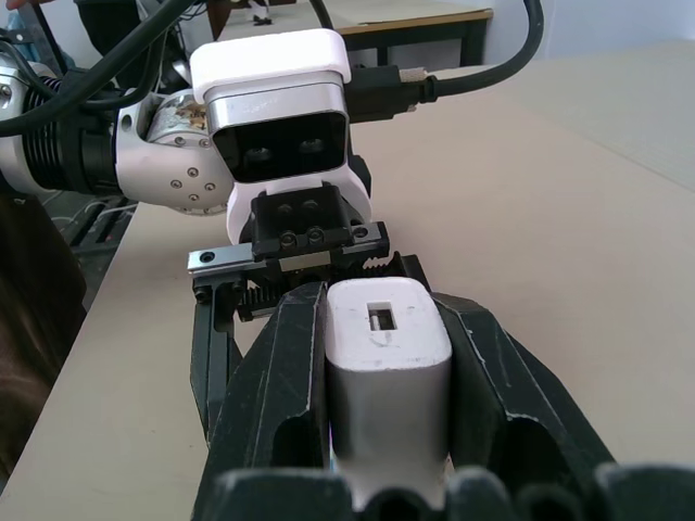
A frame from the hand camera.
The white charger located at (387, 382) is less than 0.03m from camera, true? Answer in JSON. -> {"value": false}
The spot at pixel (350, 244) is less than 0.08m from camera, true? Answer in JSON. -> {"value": false}
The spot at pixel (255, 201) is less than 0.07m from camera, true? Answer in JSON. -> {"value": false}
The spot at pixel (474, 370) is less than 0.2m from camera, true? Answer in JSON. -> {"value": true}
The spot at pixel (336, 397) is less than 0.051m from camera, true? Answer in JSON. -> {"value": false}
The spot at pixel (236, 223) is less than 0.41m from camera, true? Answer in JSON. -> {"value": true}
